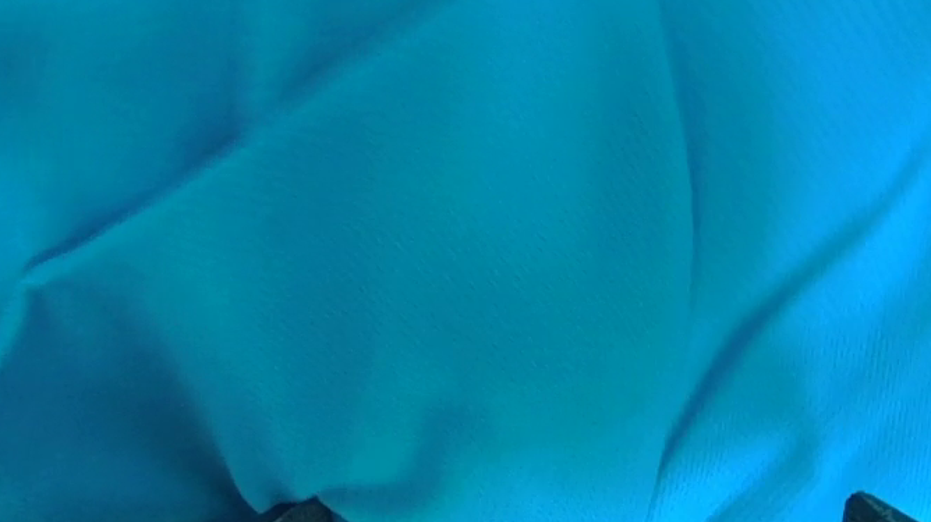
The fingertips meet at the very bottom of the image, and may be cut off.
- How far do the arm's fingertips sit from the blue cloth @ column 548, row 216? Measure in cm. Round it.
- 5 centimetres
